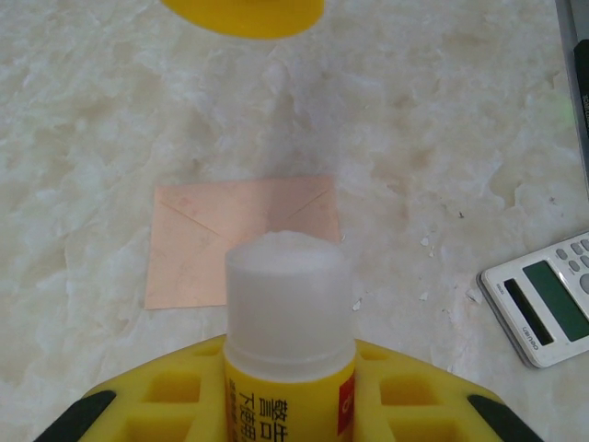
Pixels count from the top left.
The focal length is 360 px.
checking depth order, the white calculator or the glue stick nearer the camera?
glue stick
